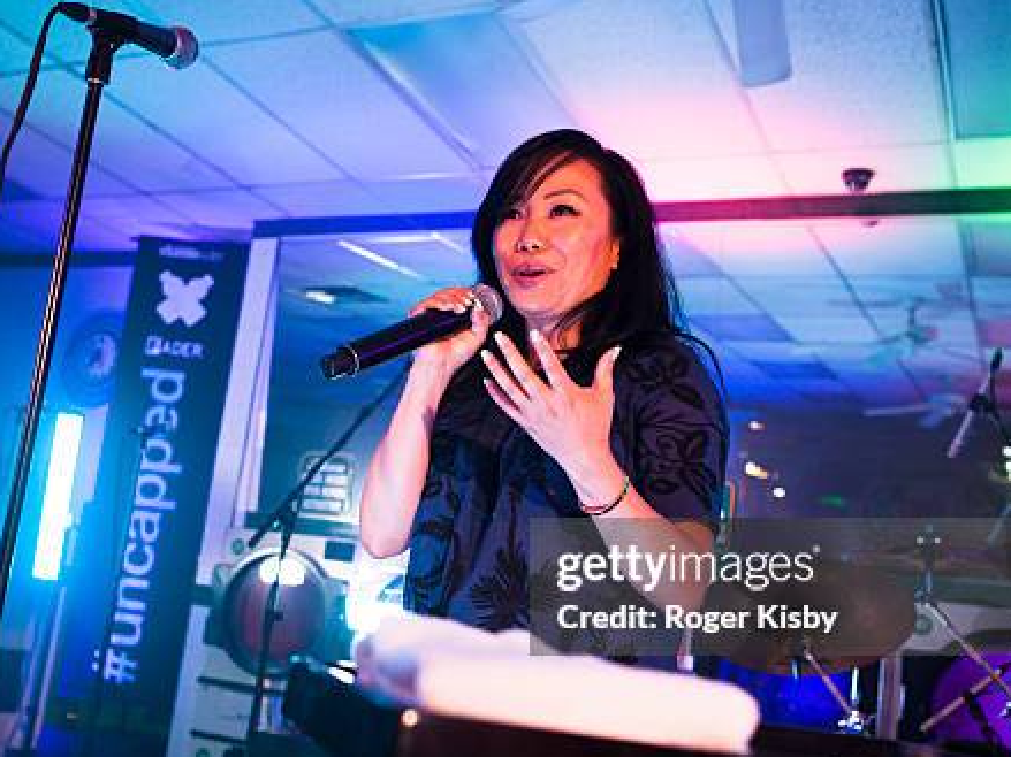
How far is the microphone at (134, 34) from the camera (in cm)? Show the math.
Opposite edges: (52, 11), (199, 53)
Physical span parallel to the image plane ≈ 29.9 cm
Span in the image = √((199 - 52)² + (53 - 11)²) = 153 px
Focal length ≈ 1010 px
Depth = focal length · physical span / span in the image = 1010 · 29.9 / 153 = 197.4 cm
